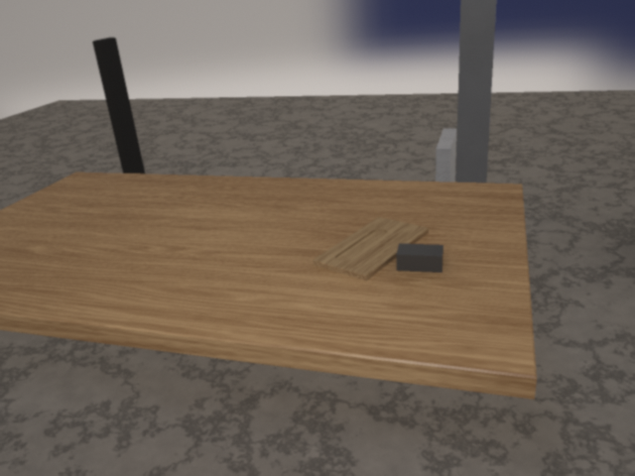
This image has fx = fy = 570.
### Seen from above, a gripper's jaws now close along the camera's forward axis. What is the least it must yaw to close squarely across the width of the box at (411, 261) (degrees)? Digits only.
13

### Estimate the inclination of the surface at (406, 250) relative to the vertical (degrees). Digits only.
88

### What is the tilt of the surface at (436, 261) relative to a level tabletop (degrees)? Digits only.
89

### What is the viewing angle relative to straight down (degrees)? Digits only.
65

